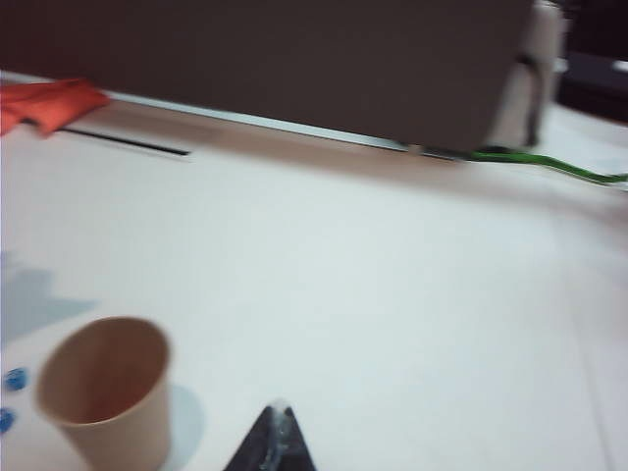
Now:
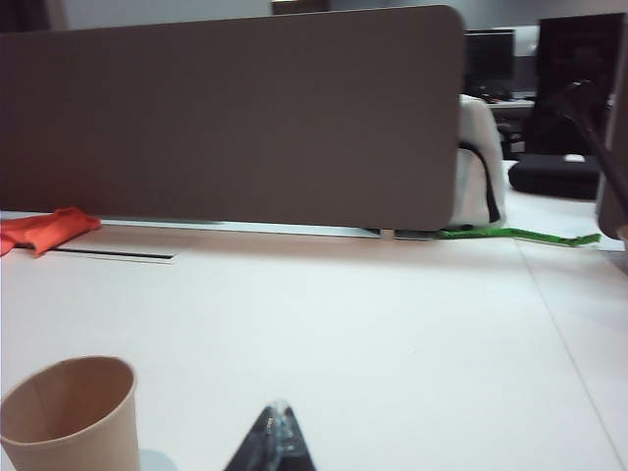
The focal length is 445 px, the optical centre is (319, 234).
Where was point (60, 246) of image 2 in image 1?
[68, 126]
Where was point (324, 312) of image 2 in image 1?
[343, 243]
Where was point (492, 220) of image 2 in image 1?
[526, 143]
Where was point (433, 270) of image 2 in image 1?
[457, 201]
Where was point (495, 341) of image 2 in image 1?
[509, 297]
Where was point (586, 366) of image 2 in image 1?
[593, 335]
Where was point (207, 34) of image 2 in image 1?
out of view
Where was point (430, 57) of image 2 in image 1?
out of view
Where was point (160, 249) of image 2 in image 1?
[174, 141]
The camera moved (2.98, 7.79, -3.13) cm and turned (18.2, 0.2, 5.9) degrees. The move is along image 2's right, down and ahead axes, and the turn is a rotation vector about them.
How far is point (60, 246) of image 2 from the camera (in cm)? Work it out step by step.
In image 1: (68, 126)
Lens distortion: small
Without the rotation = (68, 126) rotated by (-18.2, -0.2, -5.9) degrees = (68, 295)
Parallax in y = 295 − 246 = 49 px
Pixels from centre = 295 − 234 = 61 px
Depth = (focal length × move down − pixels from centre × move ahead) ÷ parallax = (445 × 7.79 − 61 × (-3.13)) ÷ 49 = (3466.55 − (-190.93)) ÷ 49 = 3657.48 ÷ 49 = 74.6 cm
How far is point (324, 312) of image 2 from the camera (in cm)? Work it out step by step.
In image 1: (343, 243)
Lens distortion: small
Without the rotation = (343, 243) rotated by (-18.2, -0.2, -5.9) degrees = (351, 387)
Parallax in y = 387 − 312 = 75 px
Pixels from centre = 387 − 234 = 153 px
Depth = (focal length × move down − pixels from centre × move ahead) ÷ parallax = (445 × 7.79 − 153 × (-3.13)) ÷ 75 = (3466.55 − (-478.89)) ÷ 75 = 3945.44 ÷ 75 = 52.6 cm
